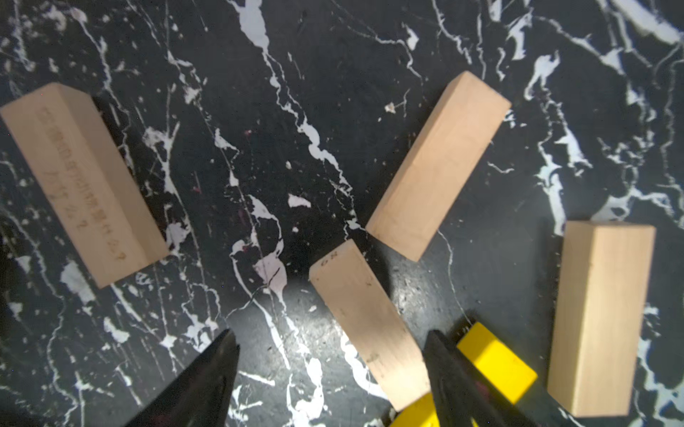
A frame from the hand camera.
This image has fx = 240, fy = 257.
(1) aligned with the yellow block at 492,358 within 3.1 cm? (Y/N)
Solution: N
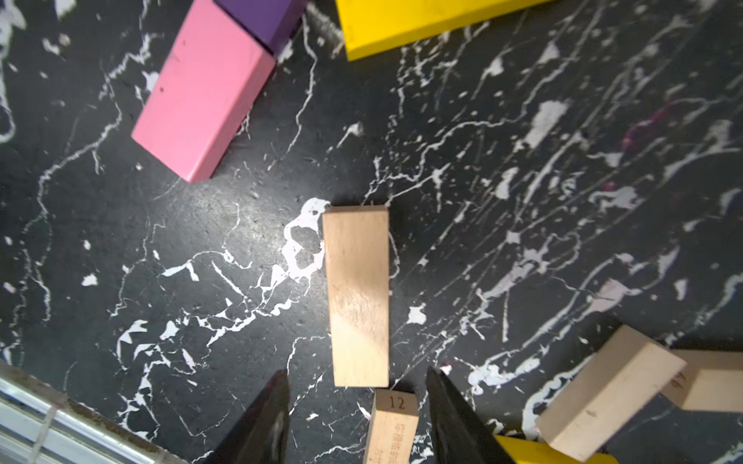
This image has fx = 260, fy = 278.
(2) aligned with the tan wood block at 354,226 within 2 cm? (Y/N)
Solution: N
